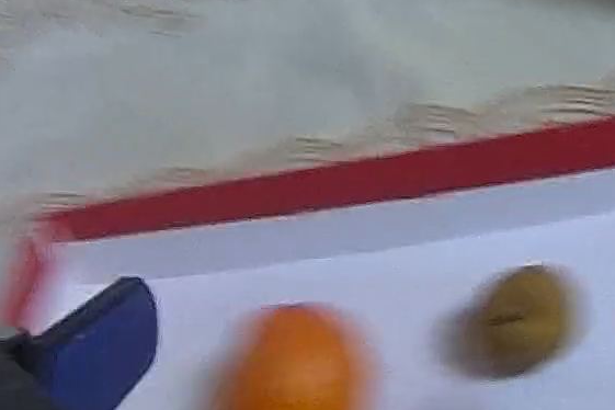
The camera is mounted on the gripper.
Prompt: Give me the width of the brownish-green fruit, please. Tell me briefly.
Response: That'd be about 1.3 inches.

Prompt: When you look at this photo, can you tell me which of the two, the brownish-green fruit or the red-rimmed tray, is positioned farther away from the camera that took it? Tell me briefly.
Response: The red-rimmed tray.

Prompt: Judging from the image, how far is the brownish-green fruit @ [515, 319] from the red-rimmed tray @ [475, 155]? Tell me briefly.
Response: Estimated: 2.4 inches.

